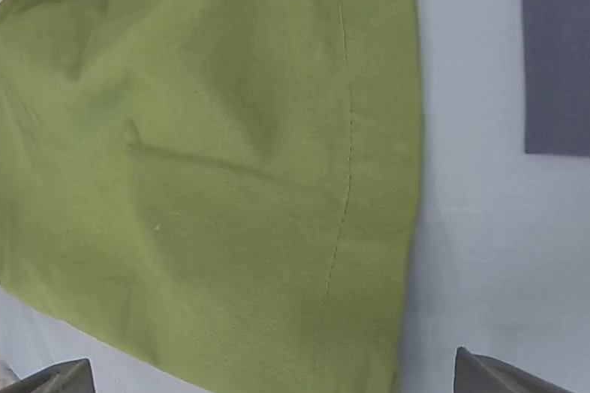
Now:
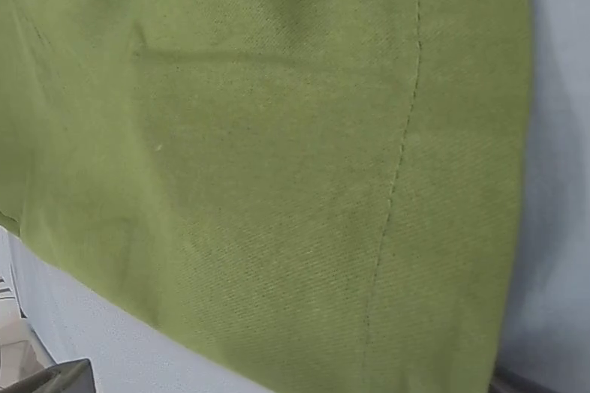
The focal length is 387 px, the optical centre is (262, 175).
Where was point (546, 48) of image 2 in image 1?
[428, 187]
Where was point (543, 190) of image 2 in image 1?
[426, 274]
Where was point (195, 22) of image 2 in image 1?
[181, 134]
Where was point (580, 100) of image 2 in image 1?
[448, 222]
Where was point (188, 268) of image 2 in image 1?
[184, 321]
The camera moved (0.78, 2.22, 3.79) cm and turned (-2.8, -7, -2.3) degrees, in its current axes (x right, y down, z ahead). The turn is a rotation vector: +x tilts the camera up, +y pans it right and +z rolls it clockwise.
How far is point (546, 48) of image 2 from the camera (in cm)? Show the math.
Same point in image 1: (428, 187)
Lens distortion: too large to triangulate
Estimated depth ≈ 5.5 cm
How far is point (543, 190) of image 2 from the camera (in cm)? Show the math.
Same point in image 1: (426, 274)
Lens distortion: too large to triangulate
Estimated depth ≈ 5.7 cm
